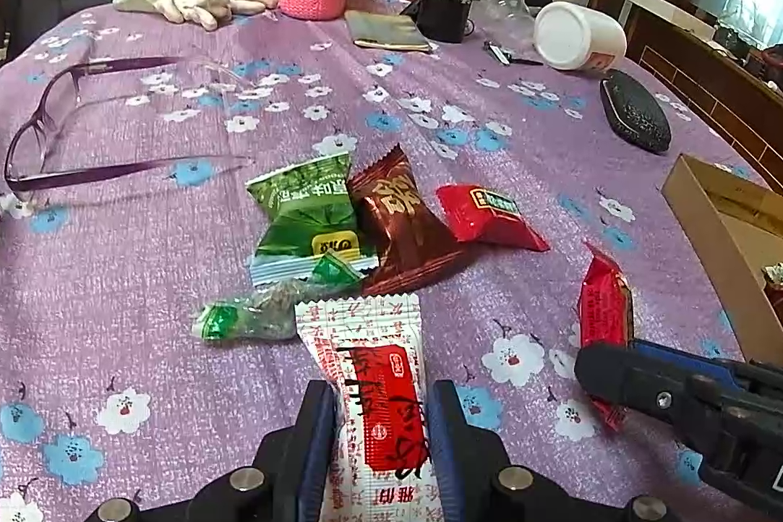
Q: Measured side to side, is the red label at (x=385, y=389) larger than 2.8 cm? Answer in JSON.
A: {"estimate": false}
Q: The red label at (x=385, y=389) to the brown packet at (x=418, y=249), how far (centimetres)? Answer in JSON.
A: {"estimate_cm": 8.7}
